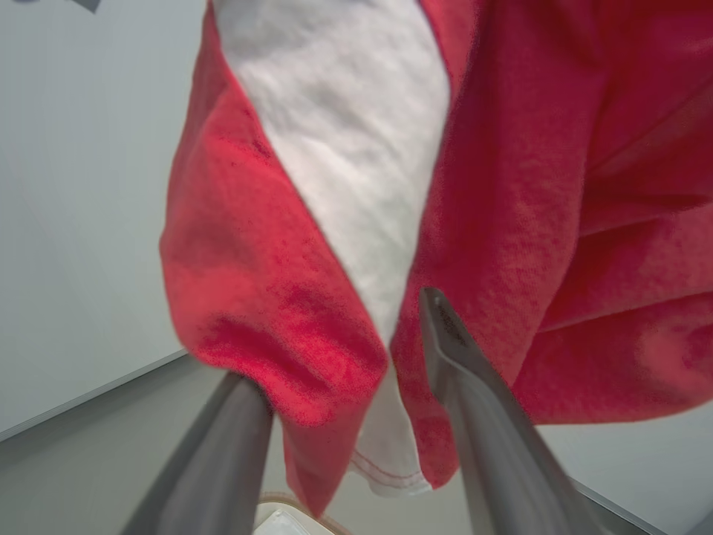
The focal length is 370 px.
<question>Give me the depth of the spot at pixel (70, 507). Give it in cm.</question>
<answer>51.6 centimeters</answer>
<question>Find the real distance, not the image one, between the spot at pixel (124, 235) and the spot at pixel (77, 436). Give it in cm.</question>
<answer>37.6 centimeters</answer>
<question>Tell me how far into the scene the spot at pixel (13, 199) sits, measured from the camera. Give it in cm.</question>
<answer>41.8 centimeters</answer>
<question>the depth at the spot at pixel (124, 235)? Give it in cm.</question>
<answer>55.2 centimeters</answer>
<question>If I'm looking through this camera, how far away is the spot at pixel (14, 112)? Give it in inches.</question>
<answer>15.1 inches</answer>
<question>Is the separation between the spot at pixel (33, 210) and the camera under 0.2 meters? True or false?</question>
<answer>false</answer>
